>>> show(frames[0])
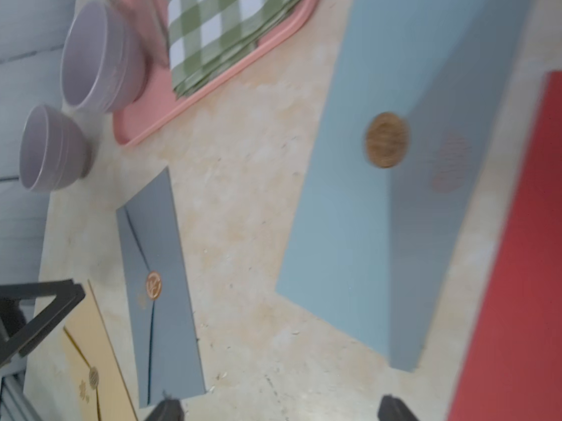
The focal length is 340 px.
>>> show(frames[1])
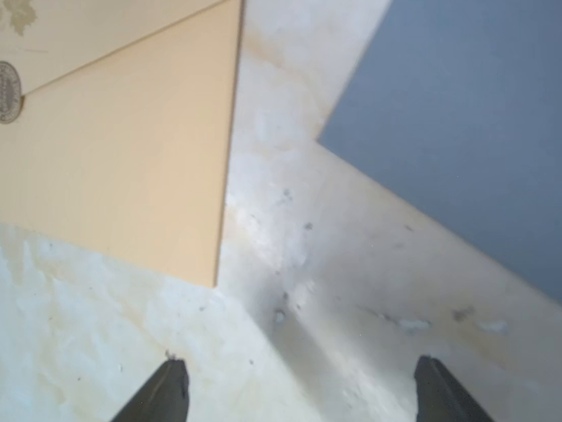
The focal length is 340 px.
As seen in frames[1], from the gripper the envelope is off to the left.
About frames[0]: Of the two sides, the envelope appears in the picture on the right.
